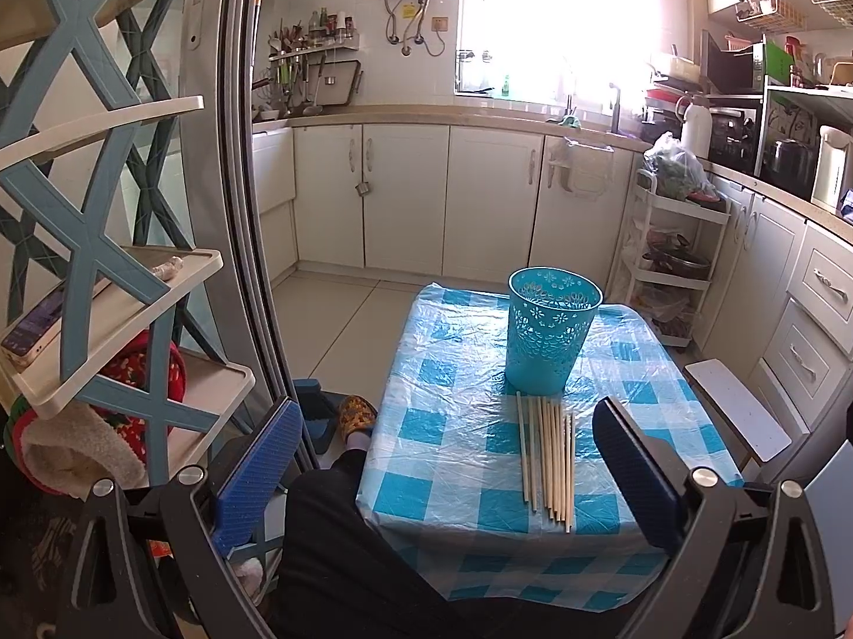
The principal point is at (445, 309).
pos of the white rolling shelf cart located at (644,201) relative to cam, x right, y down, z forward, in centimetres
(71.8, -34.6, 111.9)
